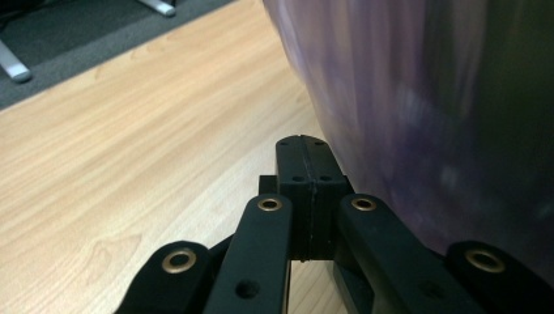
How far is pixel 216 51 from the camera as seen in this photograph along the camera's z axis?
31.3 centimetres

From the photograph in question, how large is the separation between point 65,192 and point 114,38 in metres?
1.52

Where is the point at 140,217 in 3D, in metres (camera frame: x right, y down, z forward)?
(-0.092, 0.041, 0.191)

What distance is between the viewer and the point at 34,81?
1.20 m

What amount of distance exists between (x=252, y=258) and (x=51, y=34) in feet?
6.10

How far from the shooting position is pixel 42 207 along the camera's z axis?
0.19 m

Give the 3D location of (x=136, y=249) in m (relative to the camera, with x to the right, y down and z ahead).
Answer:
(-0.089, 0.058, 0.178)

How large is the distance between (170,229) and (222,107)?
120 millimetres

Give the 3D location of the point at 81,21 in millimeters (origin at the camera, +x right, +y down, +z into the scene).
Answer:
(-1032, -716, 1485)

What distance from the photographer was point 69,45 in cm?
136.0

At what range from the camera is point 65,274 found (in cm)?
16.8

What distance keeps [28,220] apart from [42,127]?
0.09 m

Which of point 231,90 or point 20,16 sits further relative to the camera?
point 20,16

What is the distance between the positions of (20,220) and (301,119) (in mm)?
217

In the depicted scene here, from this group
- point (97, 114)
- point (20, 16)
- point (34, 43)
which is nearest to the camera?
point (97, 114)

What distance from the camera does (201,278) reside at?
56 millimetres

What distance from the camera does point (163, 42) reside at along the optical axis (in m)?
0.32

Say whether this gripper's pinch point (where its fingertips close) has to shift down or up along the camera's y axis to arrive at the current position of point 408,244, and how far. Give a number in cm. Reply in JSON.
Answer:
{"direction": "down", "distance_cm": 1.7}

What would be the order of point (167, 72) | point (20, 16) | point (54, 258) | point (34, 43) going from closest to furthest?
point (54, 258) < point (167, 72) < point (34, 43) < point (20, 16)

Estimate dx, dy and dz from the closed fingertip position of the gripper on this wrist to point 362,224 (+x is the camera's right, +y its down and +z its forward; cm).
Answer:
(1.1, 1.4, -4.2)

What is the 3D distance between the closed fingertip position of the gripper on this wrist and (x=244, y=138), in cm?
13.4

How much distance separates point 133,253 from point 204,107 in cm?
13.5

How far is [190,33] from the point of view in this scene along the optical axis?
13.09 inches

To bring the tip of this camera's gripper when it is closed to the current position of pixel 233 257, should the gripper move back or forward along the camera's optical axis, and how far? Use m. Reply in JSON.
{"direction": "back", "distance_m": 0.053}

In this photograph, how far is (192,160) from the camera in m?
0.22

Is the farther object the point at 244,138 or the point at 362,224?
the point at 244,138

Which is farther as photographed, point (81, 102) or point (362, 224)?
point (81, 102)
